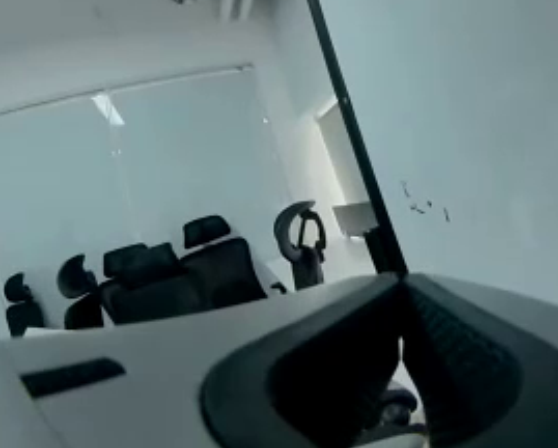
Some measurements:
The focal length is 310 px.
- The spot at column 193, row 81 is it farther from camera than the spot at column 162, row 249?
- Yes
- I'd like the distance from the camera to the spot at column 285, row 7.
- 214cm
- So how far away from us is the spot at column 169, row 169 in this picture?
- 238cm
